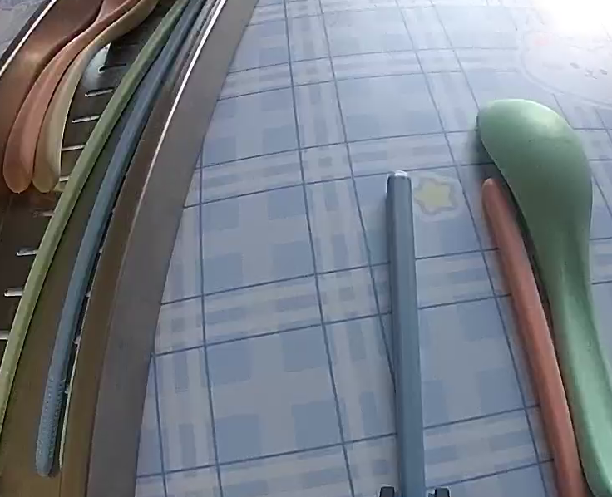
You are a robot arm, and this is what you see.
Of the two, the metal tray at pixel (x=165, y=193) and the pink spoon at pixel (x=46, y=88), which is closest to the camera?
In the depth comparison of the metal tray at pixel (x=165, y=193) and the pink spoon at pixel (x=46, y=88), the closer one is the metal tray.
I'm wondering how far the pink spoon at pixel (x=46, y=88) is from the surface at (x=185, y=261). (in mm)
The distance separating the surface at (x=185, y=261) and the pink spoon at pixel (x=46, y=88) is roughly 101mm.
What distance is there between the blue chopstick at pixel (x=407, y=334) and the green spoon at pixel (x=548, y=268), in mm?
Going straight from the blue chopstick at pixel (x=407, y=334) to the green spoon at pixel (x=548, y=268) covers 47mm.
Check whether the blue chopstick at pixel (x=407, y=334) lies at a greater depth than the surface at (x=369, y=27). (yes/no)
No.
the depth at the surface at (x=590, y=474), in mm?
The distance from the camera to the surface at (x=590, y=474) comes out to 105mm.
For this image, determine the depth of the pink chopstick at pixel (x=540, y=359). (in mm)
The z-distance from the camera to the pink chopstick at pixel (x=540, y=359) is 127mm.
